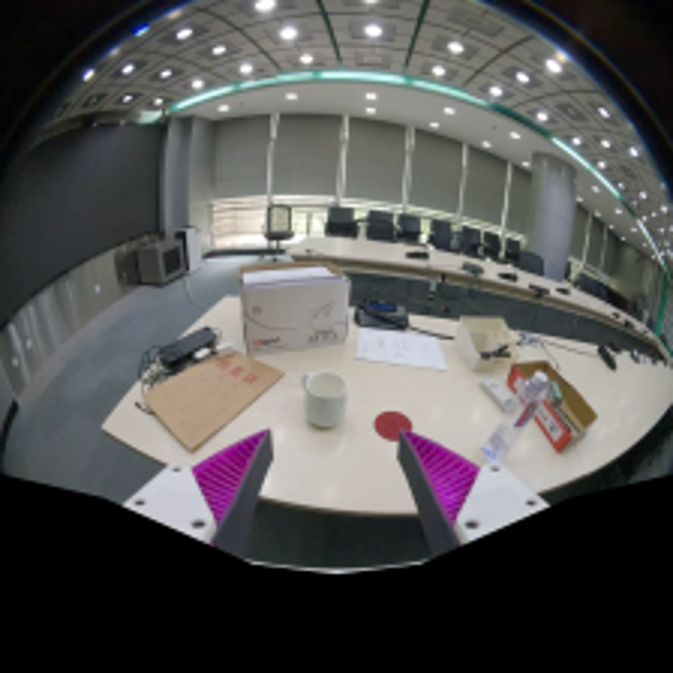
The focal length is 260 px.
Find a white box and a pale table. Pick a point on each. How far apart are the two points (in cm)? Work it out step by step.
White box: pixel (295, 307), depth ≈ 73.4 cm
Pale table: pixel (301, 437), depth ≈ 53.1 cm
Difference in the image plane ≈ 29.9 cm
Depth difference = 73.4 − 53.1 = 20.3 cm
Total distance = √(difference in the image plane² + depth difference²) = √(29.9² + 20.3²) = 36.1 cm
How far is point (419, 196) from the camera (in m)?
4.74
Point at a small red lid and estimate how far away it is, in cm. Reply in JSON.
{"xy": [392, 425], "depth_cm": 57.4}
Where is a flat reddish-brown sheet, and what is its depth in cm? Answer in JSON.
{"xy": [211, 395], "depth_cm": 60.1}
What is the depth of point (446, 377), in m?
0.75
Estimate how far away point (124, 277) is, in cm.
295.1
